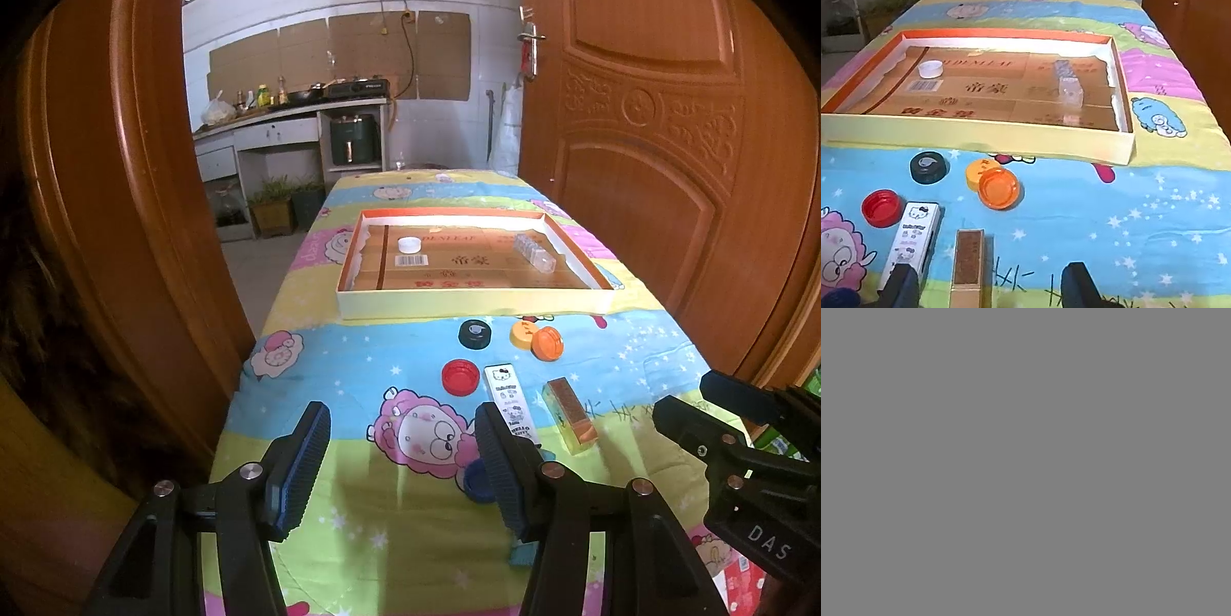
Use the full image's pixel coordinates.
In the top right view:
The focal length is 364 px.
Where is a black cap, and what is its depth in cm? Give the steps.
Location: (930, 167)
Opposite edges: (909, 168), (949, 168)
Apparent size = 949 - 909 = 40 px
Real size ≈ 3.3 cm
Depth = focal length * real size / apparent size = 364 * 3.3 / 40 = 30.0 cm
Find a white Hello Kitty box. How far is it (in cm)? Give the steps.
Location: (915, 238)
Opposite edges: (893, 241), (934, 253)
Apparent size = sqrt((934 - 893)^2 + (253 - 241)^2) = 43 px
Real size ≈ 3.0 cm
Depth = focal length * real size / apparent size = 364 * 3.0 / 43 = 25.4 cm
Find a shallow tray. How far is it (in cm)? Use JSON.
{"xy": [973, 135], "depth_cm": 31.0}
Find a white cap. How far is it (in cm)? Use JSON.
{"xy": [931, 68], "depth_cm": 43.0}
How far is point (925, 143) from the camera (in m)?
0.33
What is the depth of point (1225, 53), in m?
0.58
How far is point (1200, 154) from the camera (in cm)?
31.0
